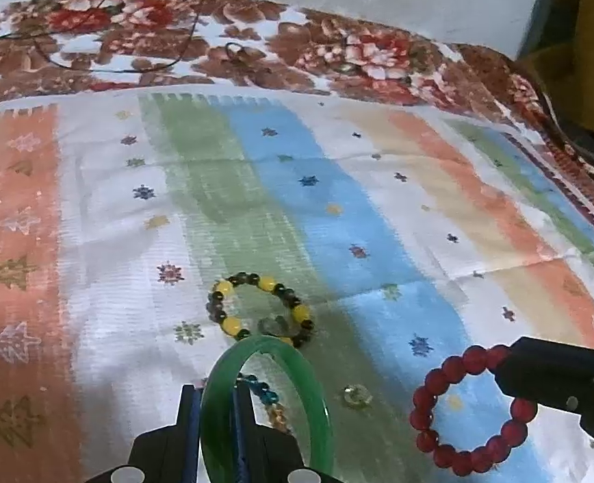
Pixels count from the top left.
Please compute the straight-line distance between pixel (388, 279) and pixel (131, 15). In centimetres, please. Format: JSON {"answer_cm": 78.0}
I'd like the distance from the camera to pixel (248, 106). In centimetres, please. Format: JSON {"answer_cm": 61.4}
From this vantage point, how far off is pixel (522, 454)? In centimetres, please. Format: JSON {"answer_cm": 29.0}
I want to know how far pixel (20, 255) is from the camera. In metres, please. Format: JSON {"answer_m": 0.299}
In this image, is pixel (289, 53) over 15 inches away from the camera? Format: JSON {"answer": true}
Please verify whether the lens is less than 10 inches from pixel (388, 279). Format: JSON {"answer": false}
